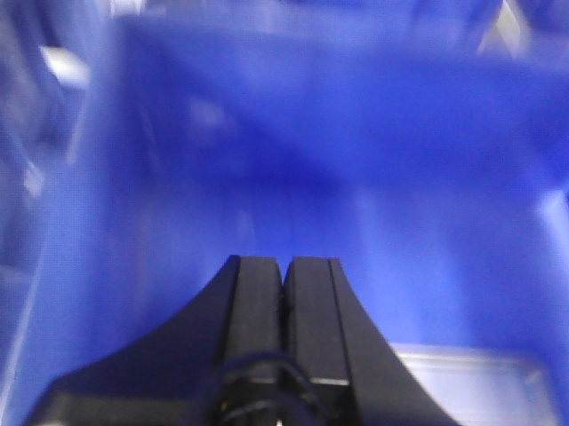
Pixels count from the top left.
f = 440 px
**Estimate depth: point 531,287. Use centimeters.**
39.7 cm.

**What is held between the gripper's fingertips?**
Nothing visible

**Is the spot @ 480,386 in excess of 60 cm from the lens?**
No

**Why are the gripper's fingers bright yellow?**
The gripper's fingers are black, not yellow.

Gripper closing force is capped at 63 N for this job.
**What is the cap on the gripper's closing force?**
The closing force is capped at 63 N.

**what is distance between the spot @ 480,386 and the blue box @ 268,160
Use centimeters.**
24.6 cm or so.

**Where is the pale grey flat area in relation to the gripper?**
The pale grey flat area is to the right of the gripper, near the bottom of the view.

